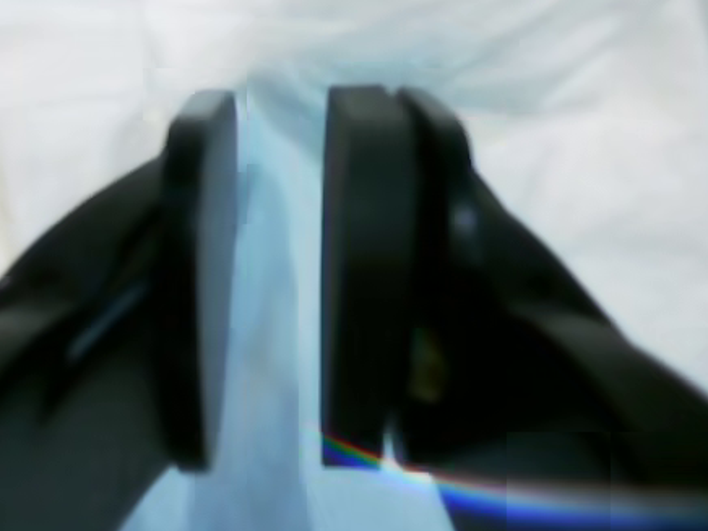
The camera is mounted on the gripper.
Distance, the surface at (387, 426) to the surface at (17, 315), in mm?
Straight line: 44 mm.
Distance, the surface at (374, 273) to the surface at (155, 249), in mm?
Straight line: 23 mm.
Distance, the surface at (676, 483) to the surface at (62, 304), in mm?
Straight line: 52 mm.
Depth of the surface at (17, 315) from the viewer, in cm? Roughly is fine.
The surface at (17, 315) sits about 8 cm away.
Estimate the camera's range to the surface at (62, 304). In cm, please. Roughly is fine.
Estimated at 8 cm.
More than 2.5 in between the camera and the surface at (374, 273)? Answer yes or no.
yes
